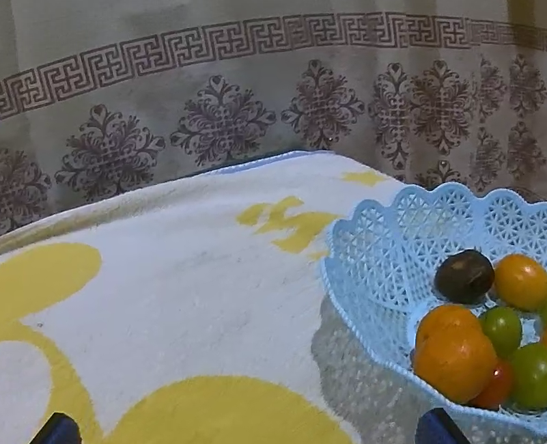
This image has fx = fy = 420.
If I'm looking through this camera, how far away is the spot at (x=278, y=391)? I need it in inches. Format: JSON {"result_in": 8.7}
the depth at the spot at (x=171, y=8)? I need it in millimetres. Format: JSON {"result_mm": 471}
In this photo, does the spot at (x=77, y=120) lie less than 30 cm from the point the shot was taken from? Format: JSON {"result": false}
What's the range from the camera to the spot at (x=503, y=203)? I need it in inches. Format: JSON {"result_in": 11.5}
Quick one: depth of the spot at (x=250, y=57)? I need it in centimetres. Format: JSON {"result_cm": 53.9}
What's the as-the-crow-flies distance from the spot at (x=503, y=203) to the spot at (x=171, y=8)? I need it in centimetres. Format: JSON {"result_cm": 43.1}
